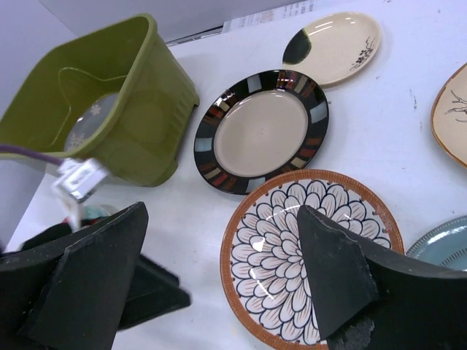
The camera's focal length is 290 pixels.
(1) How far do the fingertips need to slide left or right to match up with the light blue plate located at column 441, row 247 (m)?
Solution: My estimate is 0.212 m to the right.
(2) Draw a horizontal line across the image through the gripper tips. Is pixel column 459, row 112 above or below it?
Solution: Pixel column 459, row 112 appears above the gripper tips in the image.
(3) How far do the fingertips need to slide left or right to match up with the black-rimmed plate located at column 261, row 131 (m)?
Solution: My estimate is 0.048 m to the right.
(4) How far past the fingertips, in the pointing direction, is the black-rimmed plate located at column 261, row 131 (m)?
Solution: 0.263 m.
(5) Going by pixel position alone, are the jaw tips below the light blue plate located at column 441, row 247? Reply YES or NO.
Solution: NO.
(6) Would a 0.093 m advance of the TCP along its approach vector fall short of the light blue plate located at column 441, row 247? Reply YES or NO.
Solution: NO.
